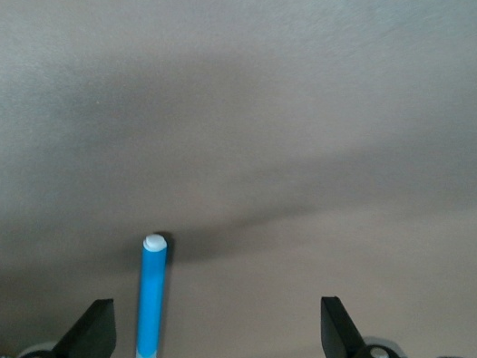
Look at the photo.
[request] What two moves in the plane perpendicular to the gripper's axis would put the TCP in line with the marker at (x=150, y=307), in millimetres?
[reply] 51 millimetres left; 39 millimetres down
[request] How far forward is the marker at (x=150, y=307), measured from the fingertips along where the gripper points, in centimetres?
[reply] approximately 7 centimetres
